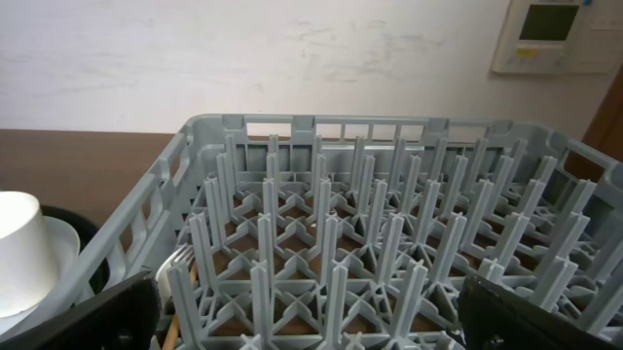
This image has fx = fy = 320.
Query: The cream-white cup sideways from the fingers: how far? A rough figure will do. Reply in plain English.
Result: The lateral move that lines the hand up with the cream-white cup is 9 inches left.
Query: Is the cream-white cup still farther away than 3 inches along the line the tool tip is pointing?
Result: yes
